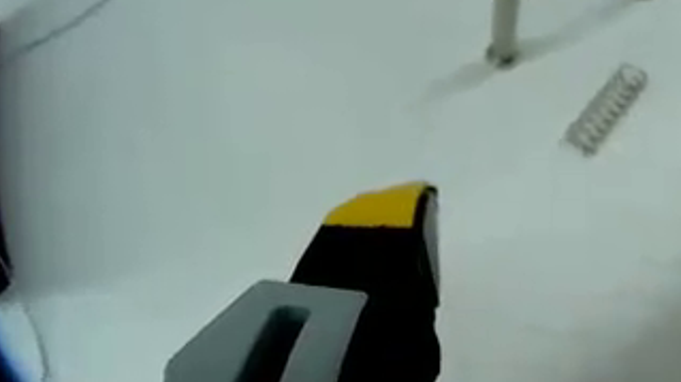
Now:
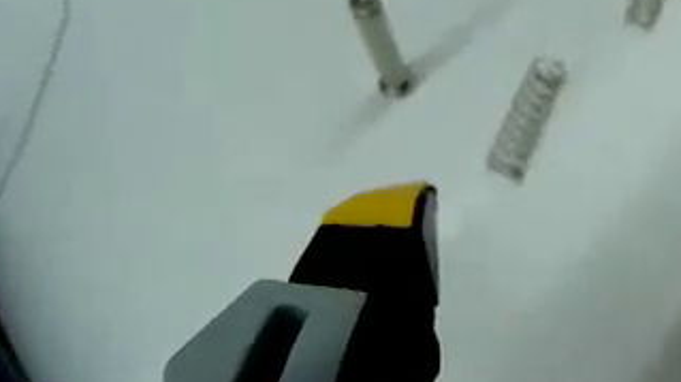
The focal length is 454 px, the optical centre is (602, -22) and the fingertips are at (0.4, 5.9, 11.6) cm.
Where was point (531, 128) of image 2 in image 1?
[609, 119]
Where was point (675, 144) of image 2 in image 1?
out of view
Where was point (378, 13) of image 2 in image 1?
out of view
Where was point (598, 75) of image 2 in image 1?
[671, 94]
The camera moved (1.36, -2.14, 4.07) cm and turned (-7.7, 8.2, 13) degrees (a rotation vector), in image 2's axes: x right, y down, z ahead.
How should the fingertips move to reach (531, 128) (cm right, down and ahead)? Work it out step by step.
Match in image 1: (609, 119)
Lens distortion: small
Corrected for the turn = (609, 119) rotated by (7.7, -8.2, -13) degrees = (569, 57)
Disparity in y = 57 − 128 = -71 px
Pixels from centre = 57 − (-22) = 79 px
Depth = (focal length × move down − pixels from centre × move ahead) / disparity = (454 × (-2.14) − 79 × 4.07) / (-71) = (-971.56 − 321.53) / (-71) = -1293.09 / (-71) = 18.2 cm
Right of the camera ≈ -3.0 cm
Down from the camera ≈ 6.3 cm
Offset = (right, down, depth) − fingertips = (-3.0, 6.3, 18.2) − (0.4, 5.9, 11.6) = (-3.4, 0.4, 6.6) cm
Between the fingers? no
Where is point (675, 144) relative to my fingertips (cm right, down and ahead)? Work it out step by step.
Match in image 1: out of view, so can't triangulate
Depth by eye ≈ 18.7 cm
Right of the camera ≈ 3.2 cm
Down from the camera ≈ 7.2 cm
Offset = (right, down, depth) − fingertips = (3.2, 7.2, 18.7) − (0.4, 5.9, 11.6) = (2.8, 1.3, 7.1) cm
Between the fingers? no
